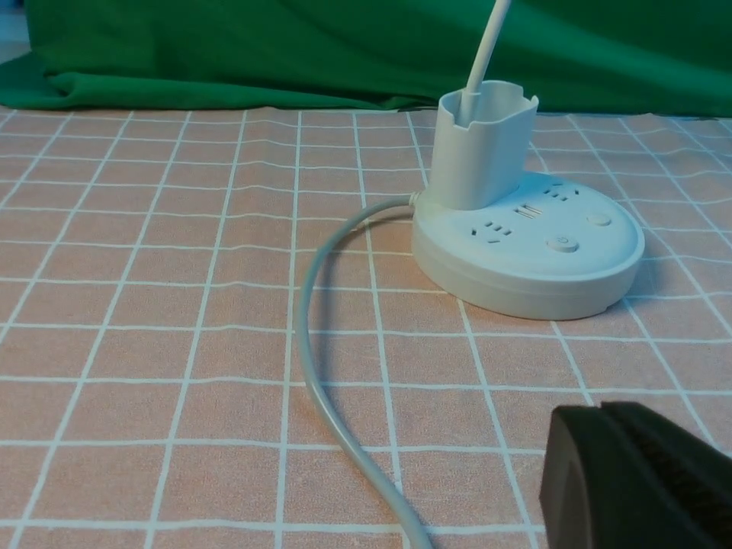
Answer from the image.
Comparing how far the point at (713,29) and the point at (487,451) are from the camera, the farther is the point at (713,29).
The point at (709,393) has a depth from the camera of 34.1 centimeters.
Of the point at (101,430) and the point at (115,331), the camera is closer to the point at (101,430).
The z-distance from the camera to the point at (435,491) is 28.1 centimeters.
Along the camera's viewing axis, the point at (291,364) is 33.7 centimeters out.
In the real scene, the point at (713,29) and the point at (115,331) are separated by 56.3 centimeters, point to point.
